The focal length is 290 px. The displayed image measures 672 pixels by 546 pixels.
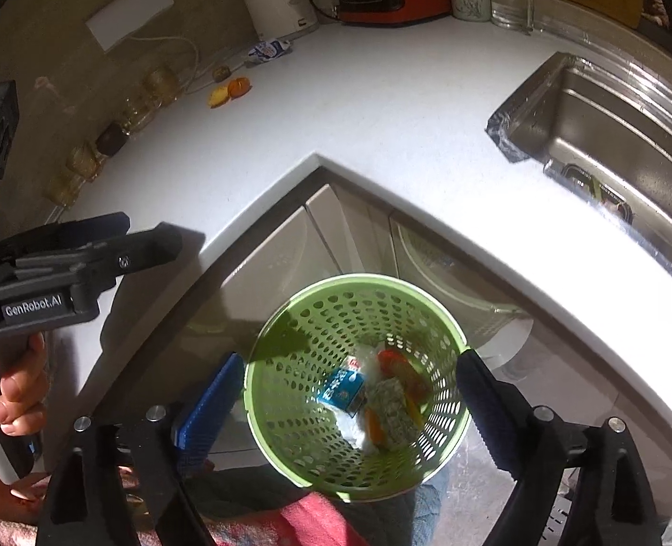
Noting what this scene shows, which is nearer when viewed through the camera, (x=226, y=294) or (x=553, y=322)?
(x=553, y=322)

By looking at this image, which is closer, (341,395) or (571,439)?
(571,439)

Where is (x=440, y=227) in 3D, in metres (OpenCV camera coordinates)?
(0.072, -0.032, 0.192)

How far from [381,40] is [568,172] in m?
0.41

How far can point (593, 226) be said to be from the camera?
148mm

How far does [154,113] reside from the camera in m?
0.50

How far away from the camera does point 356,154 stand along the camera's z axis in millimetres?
236

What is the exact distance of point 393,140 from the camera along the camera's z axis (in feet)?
0.77

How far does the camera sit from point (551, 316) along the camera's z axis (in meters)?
0.16

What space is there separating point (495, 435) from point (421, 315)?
0.28 meters

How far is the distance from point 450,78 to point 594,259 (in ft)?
0.85

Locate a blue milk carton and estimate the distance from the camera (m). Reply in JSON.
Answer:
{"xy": [343, 389], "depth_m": 0.488}

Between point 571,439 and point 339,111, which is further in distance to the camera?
point 339,111

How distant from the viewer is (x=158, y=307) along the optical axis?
224 millimetres

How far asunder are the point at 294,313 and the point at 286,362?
8.3 centimetres

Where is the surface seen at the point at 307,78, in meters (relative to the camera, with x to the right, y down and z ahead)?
(-0.044, -0.276, 0.347)

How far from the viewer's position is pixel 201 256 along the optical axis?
23.2cm

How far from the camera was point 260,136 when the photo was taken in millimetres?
293
